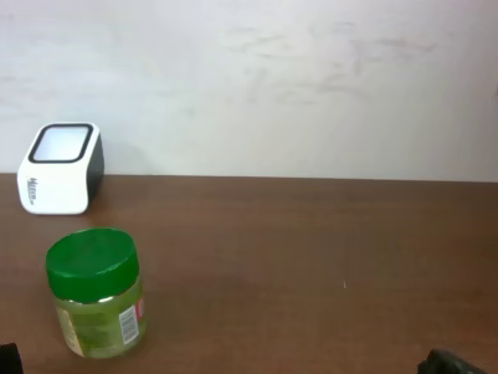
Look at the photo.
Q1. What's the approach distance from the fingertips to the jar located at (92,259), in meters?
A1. 0.18

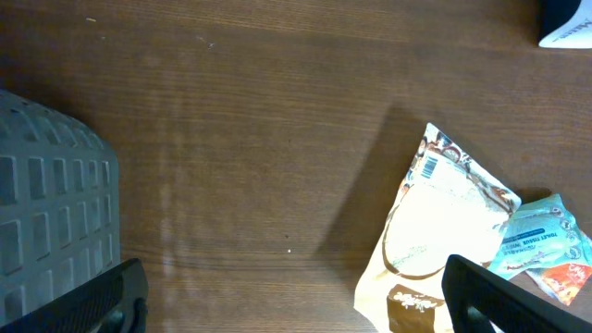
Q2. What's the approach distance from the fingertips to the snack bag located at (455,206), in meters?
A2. 0.19

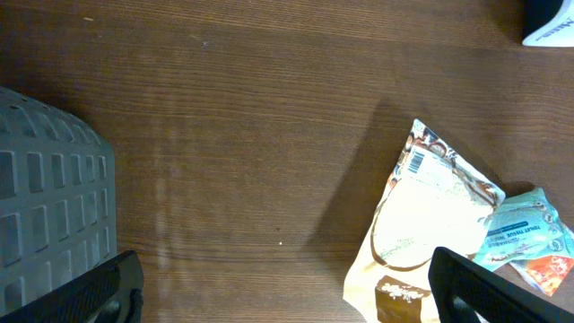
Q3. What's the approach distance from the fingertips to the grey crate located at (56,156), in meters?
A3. 0.12

